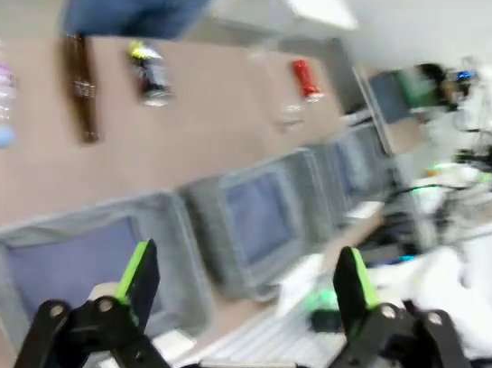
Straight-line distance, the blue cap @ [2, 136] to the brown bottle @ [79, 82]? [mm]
151 mm
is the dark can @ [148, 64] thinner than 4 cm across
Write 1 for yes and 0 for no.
0
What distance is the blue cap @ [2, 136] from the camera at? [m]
0.405 m
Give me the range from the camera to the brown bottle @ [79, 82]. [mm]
474 mm
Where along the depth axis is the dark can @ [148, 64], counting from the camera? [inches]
22.3 in
